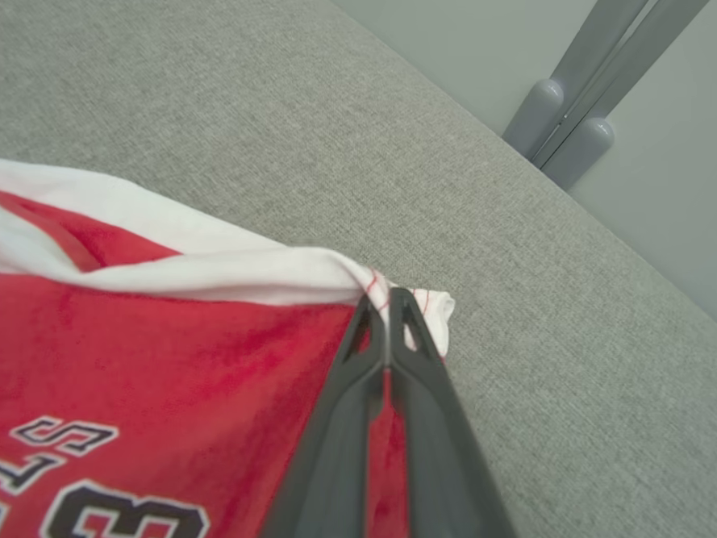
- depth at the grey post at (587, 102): 394 mm.
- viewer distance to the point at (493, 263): 180 mm.
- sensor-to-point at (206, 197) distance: 160 mm.
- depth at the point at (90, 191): 145 mm.
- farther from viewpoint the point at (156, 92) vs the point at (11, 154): The point at (156, 92).
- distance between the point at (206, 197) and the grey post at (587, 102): 401 mm.
